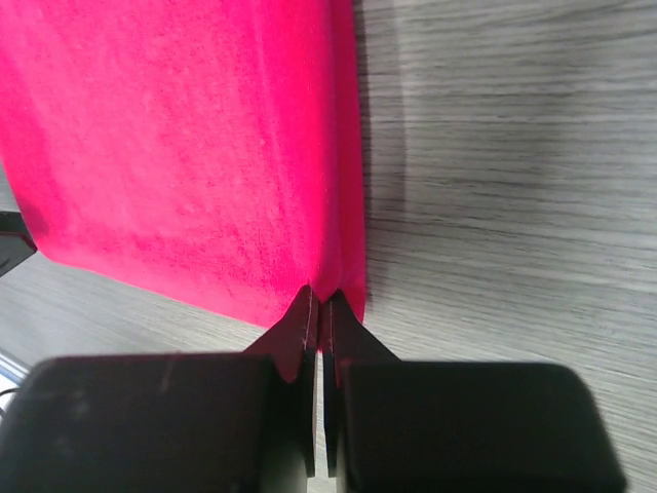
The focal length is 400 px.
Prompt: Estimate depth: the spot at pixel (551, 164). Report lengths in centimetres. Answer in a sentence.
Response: The camera is separated from the spot at pixel (551, 164) by 10.4 cm.

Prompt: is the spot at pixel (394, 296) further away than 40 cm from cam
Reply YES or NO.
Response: NO.

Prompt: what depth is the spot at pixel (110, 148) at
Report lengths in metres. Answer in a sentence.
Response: The distance between the lens and the spot at pixel (110, 148) is 0.185 m.

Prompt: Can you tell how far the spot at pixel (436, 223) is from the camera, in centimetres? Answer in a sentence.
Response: Along the camera's viewing axis, the spot at pixel (436, 223) is 12.9 cm out.

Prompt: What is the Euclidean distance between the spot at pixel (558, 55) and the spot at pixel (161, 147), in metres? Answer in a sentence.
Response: The spot at pixel (558, 55) and the spot at pixel (161, 147) are 0.144 m apart.

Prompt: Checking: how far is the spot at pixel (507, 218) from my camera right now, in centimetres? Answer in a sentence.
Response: From where the picture was taken, the spot at pixel (507, 218) is about 11.7 cm away.

